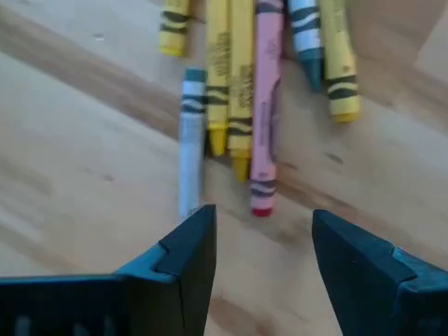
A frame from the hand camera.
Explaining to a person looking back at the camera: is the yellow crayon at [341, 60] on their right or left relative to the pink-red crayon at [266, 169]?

Left

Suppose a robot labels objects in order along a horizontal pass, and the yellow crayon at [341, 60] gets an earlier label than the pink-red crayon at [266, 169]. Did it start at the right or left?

Right

